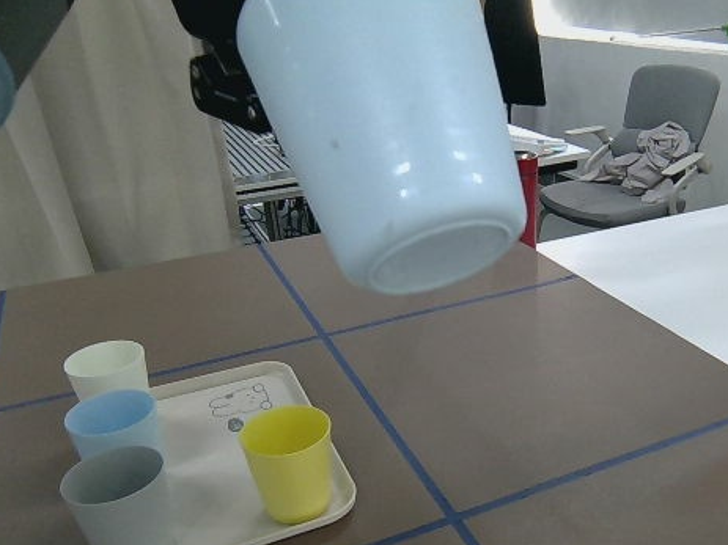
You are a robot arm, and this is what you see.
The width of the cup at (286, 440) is 6.7 cm.
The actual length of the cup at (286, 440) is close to 10.1 cm.
